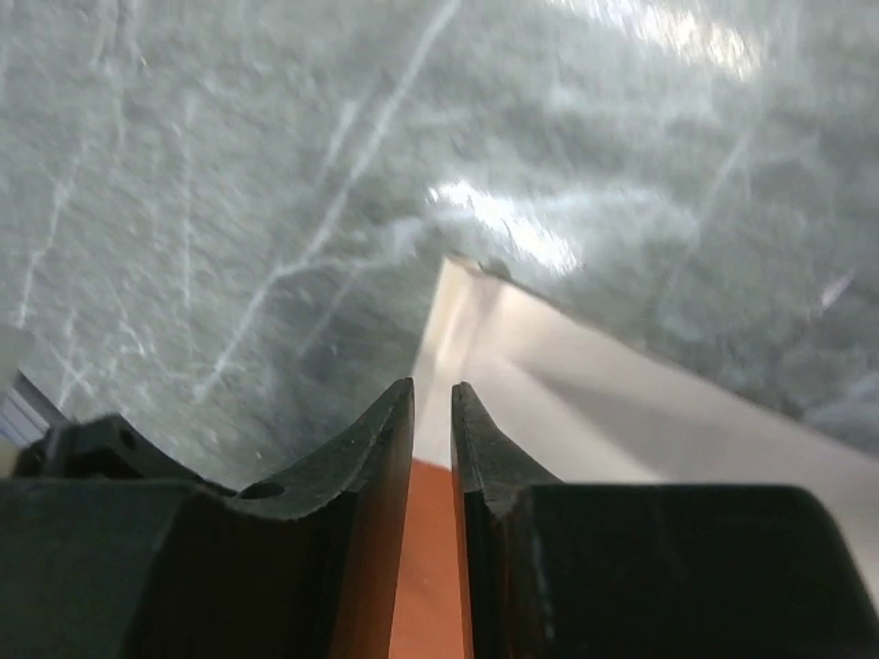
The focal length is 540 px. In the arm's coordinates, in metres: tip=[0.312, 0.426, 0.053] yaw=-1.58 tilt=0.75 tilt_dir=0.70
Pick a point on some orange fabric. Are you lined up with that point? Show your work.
Orange fabric: at (429, 632)
Going straight down, the gripper lands at: (491, 352)
Error right in the image ≈ -0.028 m
Error up in the image ≈ -0.138 m
Image right, in the arm's axes = (cos(yaw), sin(yaw)) = (cos(-1.58), sin(-1.58)) = (-0.009, -1.000)
Image up, in the arm's axes = (-sin(yaw), cos(yaw)) = (1.000, -0.009)
Move = error right × image right + error up × image up = -0.028 × (-0.009, -1.000) + (-0.138) × (1.000, -0.009) = (-0.138, 0.029) m
New position = tip + move = (0.312, 0.426) + (-0.138, 0.029) = (0.174, 0.455) m
Distance to move = √((-0.138)² + 0.029²) = 0.141 m
Lined up (within 0.02 m)? 0.141 ≥ 0.02, so no
